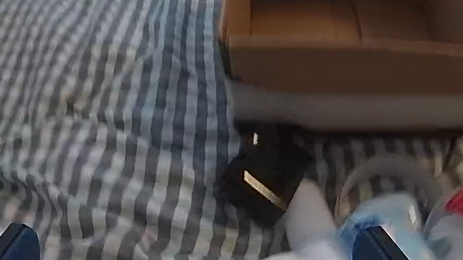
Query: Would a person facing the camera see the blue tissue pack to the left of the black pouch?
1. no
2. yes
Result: 2.
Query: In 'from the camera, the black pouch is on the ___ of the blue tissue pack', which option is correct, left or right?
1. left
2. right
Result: 1.
